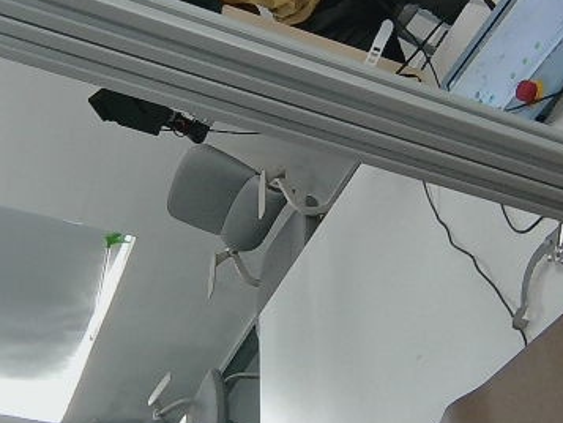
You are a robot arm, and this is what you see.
### Which sits in front relative to the camera, pixel <560, 86> or pixel <172, 201>?
pixel <560, 86>

### hey which is further back, pixel <484, 316> or pixel <207, 213>
pixel <207, 213>

### pixel <365, 217> further from lens than pixel <467, 123>
Yep

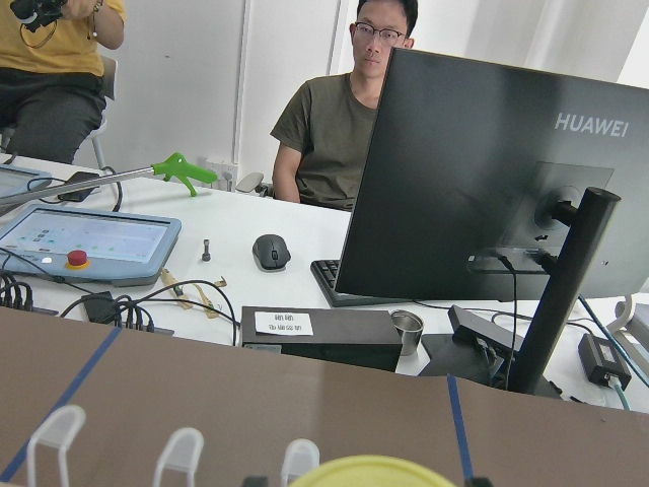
### Which sits in front relative to the camera, pixel <163, 365> or pixel <607, 283>?
pixel <163, 365>

### hey which is further back, pixel <82, 102> or pixel <508, 186>
pixel <82, 102>

### pixel <288, 71> further from lens than pixel <2, 421>
Yep

